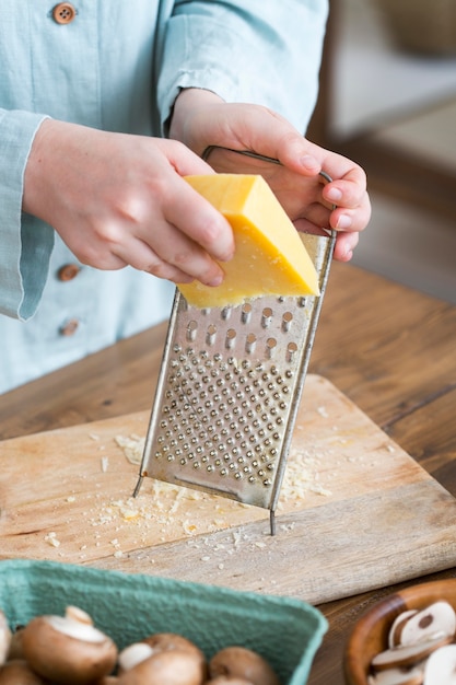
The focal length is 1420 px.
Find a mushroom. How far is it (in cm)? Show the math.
Location: (68, 650)
Endpoints: (22, 637), (115, 663)
Size in pixels = √((115 − 22)² + (663 − 637)²) = 97 px
Actual size ≈ 5.2 cm
Depth = focal length × actual size / size in pixels = 1420 × 5.2 / 97 = 76.1 cm
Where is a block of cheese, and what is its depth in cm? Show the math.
Location: (254, 244)
Endpoints: (231, 174), (269, 294)
Size in pixels = √((269 − 231)² + (294 − 174)²) = 126 px
Actual size ≈ 8.3 cm
Depth = focal length × actual size / size in pixels = 1420 × 8.3 / 126 = 93.5 cm
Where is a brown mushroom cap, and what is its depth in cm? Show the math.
Location: (178, 645)
Endpoints: (150, 635), (207, 663)
Size in pixels = √((207 − 150)² + (663 − 635)²) = 64 px
Actual size ≈ 3.5 cm
Depth = focal length × actual size / size in pixels = 1420 × 3.5 / 64 = 77.7 cm
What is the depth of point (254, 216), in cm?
90.0
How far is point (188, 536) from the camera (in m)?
1.04
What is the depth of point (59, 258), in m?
1.30
